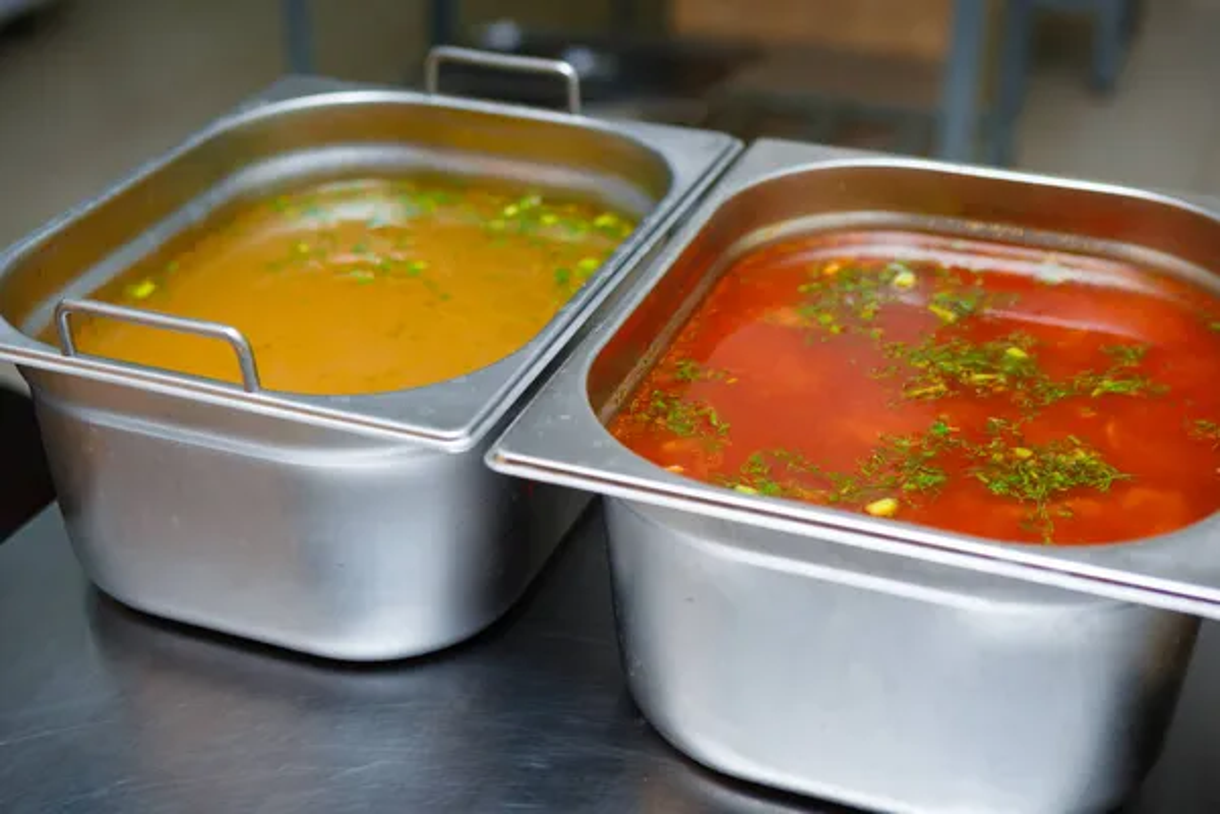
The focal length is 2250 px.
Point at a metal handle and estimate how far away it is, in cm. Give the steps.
Position in the image: (157, 322)
Edge pixels: (55, 308), (253, 353)
Apparent size = sqrt((253 - 55)^2 + (353 - 308)^2) = 203 px
Physical size: about 9.0 cm
Distance from the camera = focal length * physical size / apparent size = 2250 * 9.0 / 203 = 99.8 cm
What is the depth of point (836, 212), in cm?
126.9
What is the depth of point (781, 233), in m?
1.26
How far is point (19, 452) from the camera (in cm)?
137.8
